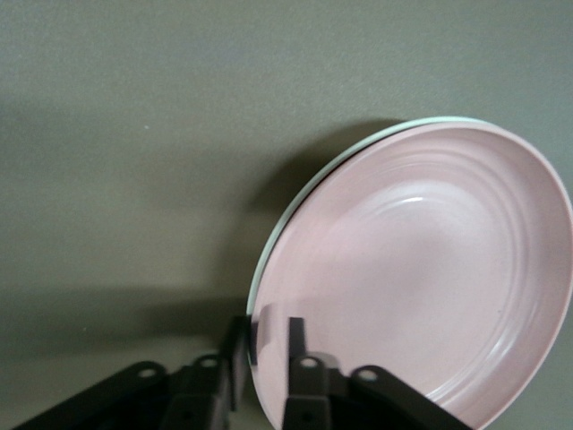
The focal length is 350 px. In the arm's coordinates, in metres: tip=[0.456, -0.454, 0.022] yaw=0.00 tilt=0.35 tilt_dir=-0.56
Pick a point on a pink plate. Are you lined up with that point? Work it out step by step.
Pink plate: at (421, 257)
Going straight down, the gripper lands at: (266, 346)
Error right in the image ≈ 0.091 m
Error up in the image ≈ 0.030 m
Image right, in the arm's axes = (cos(yaw), sin(yaw)) = (cos(0.00), sin(0.00)) = (1.000, 0.000)
Image up, in the arm's axes = (-sin(yaw), cos(yaw)) = (0.000, 1.000)
Move = error right × image right + error up × image up = 0.091 × (1.000, 0.000) + 0.030 × (0.000, 1.000) = (0.091, 0.030) m
New position = tip + move = (0.456, -0.454) + (0.091, 0.030) = (0.547, -0.424) m
Distance to move = √(0.091² + 0.030²) = 0.096 m
Lined up (within 0.02 m)? 0.096 ≥ 0.02, so no
